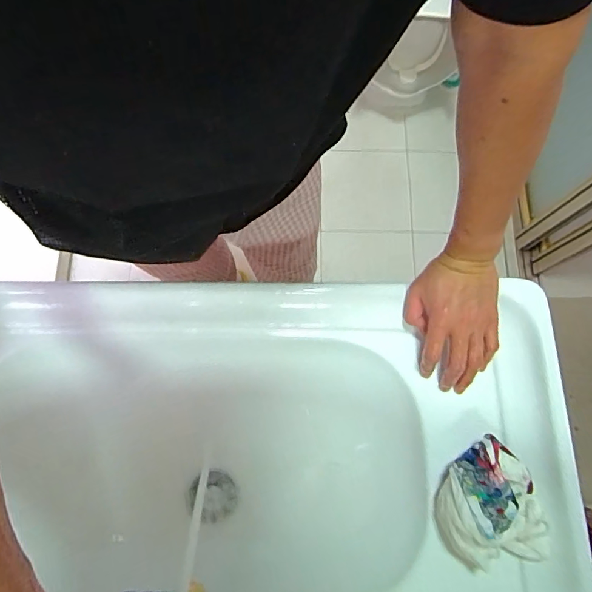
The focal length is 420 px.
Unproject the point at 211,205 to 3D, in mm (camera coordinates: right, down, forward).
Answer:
(-90, -96, 449)

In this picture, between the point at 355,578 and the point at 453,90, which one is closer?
the point at 355,578

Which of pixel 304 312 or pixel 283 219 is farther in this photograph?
pixel 283 219

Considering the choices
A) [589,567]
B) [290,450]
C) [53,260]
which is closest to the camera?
[589,567]

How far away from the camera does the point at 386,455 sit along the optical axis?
0.530 m

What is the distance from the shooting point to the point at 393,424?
53.3cm

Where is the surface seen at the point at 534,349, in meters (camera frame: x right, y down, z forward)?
(0.273, 0.061, 0.484)

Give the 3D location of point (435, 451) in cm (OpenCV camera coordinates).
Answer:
(16.5, 18.3, 49.8)

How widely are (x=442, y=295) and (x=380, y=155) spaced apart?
115.1 centimetres

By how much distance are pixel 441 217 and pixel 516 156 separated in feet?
3.484

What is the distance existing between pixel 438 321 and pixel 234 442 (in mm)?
335

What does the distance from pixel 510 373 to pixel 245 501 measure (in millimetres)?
379

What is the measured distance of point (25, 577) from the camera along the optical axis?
261 mm

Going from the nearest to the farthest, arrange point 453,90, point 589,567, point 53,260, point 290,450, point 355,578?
point 589,567 < point 355,578 < point 290,450 < point 53,260 < point 453,90

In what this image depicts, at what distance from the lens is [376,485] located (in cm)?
52.8

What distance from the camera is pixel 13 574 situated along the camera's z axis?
0.835 ft

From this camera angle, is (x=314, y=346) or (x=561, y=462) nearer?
(x=561, y=462)

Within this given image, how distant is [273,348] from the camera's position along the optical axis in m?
0.628

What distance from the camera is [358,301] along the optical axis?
512mm

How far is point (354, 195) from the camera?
146.9cm

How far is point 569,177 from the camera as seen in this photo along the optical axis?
3.779 ft

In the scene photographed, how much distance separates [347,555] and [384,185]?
3.958 feet

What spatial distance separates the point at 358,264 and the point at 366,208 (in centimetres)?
20.3
